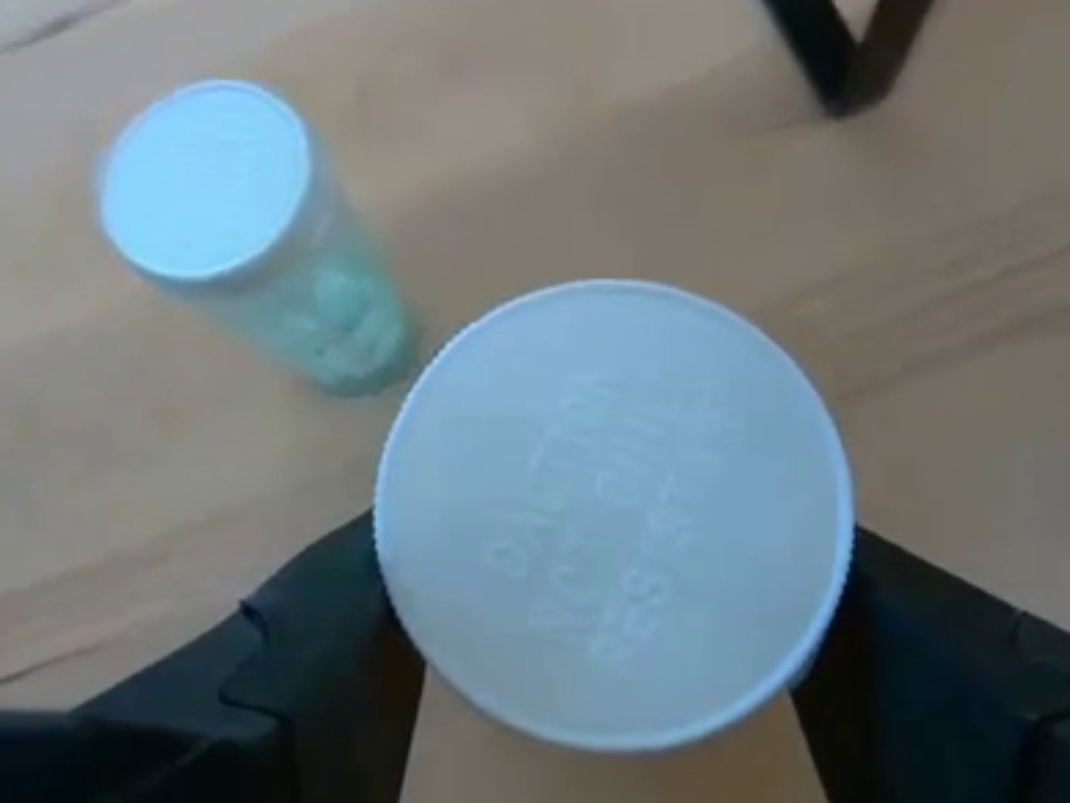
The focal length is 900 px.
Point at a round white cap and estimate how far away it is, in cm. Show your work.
Position in the image: (205, 183)
Edge pixels: (127, 260), (283, 103)
Apparent size = √((283 - 127)² + (260 - 103)²) = 221 px
Real size ≈ 2.7 cm
Distance from the camera = focal length × real size / apparent size = 900 × 2.7 / 221 = 11.0 cm
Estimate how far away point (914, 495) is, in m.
0.154
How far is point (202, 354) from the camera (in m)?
0.176
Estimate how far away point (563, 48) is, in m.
0.185
